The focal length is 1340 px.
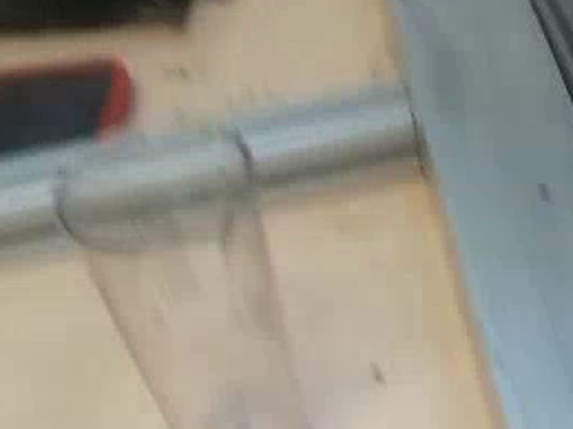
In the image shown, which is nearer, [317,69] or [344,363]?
[344,363]

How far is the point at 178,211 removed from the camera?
35.4 cm

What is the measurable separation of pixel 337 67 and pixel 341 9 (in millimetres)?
46

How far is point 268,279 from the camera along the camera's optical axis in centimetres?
36.4

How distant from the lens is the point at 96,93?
56.3 cm

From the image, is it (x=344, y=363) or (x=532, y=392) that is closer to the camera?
(x=532, y=392)

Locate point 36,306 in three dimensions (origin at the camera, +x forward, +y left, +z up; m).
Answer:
(0.497, 0.091, -0.034)

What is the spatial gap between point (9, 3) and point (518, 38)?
0.260m

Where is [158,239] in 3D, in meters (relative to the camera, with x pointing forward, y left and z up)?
(0.338, 0.032, -0.006)

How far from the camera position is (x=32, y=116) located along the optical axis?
559 mm

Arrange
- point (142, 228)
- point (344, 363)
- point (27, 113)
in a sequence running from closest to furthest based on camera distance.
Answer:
point (142, 228) < point (344, 363) < point (27, 113)

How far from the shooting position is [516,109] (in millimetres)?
450

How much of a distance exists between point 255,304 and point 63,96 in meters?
0.234

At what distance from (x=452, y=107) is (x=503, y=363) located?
0.395ft

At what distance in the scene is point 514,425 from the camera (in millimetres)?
347

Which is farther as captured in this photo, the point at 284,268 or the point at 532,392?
the point at 284,268

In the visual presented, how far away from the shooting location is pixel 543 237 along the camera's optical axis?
1.310ft

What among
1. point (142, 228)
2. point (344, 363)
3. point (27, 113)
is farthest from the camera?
point (27, 113)

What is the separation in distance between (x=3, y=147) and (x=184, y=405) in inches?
7.96

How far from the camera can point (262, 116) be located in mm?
510

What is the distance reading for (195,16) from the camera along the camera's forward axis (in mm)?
632

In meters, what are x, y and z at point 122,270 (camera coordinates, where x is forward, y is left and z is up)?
(0.340, 0.041, -0.014)
